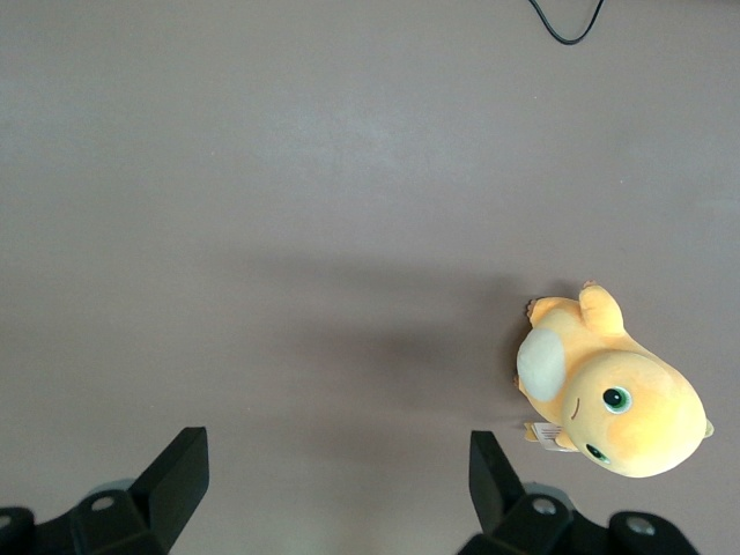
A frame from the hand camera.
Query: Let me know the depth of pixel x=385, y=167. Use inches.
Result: Close to 21.9 in.
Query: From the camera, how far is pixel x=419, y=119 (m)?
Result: It's about 0.546 m away.
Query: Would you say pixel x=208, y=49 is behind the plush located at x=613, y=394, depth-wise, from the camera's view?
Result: Yes.
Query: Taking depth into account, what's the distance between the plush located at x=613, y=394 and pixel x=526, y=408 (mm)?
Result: Looks like 217 mm.
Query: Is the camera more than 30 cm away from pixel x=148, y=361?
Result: Yes.
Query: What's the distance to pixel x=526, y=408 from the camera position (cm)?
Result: Roughly 63.7 cm from the viewpoint.
